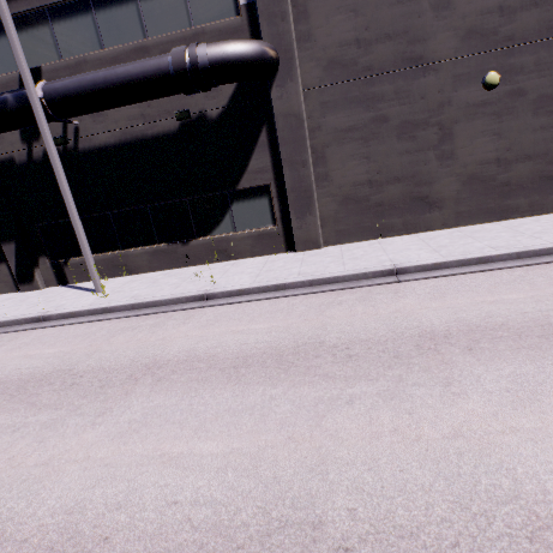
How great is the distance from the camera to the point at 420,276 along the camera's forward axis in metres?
9.22

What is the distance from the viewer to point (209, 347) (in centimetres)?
747

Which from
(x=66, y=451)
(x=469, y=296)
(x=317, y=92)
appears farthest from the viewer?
(x=317, y=92)

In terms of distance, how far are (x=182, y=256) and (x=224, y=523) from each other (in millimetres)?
11767

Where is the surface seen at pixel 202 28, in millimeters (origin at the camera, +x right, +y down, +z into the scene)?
(-2233, -7414, 12377)

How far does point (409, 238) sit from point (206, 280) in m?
6.69

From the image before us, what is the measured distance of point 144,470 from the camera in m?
4.29

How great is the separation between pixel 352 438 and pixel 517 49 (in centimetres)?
1259

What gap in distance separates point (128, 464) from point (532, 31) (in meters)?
14.5

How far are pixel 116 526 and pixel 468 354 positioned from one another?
16.3 feet

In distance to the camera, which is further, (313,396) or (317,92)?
(317,92)

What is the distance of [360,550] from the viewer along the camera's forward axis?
9.53 ft

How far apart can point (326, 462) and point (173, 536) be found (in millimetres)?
1642

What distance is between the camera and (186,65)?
11.2 m

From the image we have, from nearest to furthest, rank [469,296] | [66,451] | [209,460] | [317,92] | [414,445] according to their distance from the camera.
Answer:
1. [414,445]
2. [209,460]
3. [66,451]
4. [469,296]
5. [317,92]

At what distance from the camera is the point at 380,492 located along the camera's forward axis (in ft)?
11.2

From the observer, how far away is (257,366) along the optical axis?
6323mm

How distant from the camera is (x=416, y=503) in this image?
3.23 m

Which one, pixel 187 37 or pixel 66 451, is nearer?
pixel 66 451

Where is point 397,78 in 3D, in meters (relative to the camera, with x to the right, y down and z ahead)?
(3.66, -5.87, 12.06)

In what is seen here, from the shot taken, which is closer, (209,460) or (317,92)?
(209,460)

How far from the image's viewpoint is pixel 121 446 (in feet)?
15.8

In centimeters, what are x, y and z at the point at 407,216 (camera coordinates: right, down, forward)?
(440, -194, 1304)
